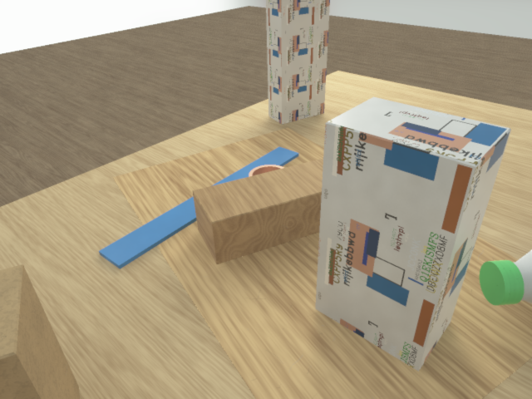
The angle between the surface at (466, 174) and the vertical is 0°.
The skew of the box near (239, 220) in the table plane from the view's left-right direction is 25°.
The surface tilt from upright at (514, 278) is 53°.
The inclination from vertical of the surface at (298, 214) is 0°.
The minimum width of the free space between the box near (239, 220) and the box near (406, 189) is 0.059 metres.
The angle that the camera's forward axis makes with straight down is 57°.
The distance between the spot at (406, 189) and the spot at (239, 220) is 0.163 metres.
